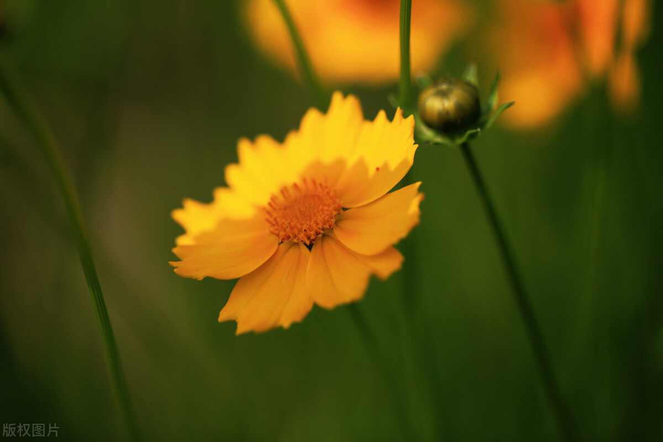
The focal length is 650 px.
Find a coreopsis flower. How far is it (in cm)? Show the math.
Position in the image: (304, 217)
Edges: (198, 279), (413, 130)
Size in pixels = √((413 − 198)² + (279 − 130)²) = 262 px
Real size ≈ 4.7 cm
Depth = focal length × real size / size in pixels = 650 × 4.7 / 262 = 11.7 cm
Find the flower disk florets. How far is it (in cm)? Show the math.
Position in the image: (302, 211)
Edges: (269, 224), (337, 199)
Size in pixels = √((337 − 269)² + (224 − 199)²) = 72 px
Real size ≈ 1.3 cm
Depth = focal length × real size / size in pixels = 650 × 1.3 / 72 = 11.7 cm
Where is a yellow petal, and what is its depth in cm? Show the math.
Position in the image: (227, 250)
Edges: (172, 264), (274, 235)
Size in pixels = √((274 − 172)² + (264 − 235)²) = 106 px
Real size ≈ 1.9 cm
Depth = focal length × real size / size in pixels = 650 × 1.9 / 106 = 11.7 cm
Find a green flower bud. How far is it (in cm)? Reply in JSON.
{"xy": [450, 105], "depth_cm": 10.4}
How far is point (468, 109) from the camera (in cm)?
10.5
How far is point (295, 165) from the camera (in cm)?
13.1
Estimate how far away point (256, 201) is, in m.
0.130
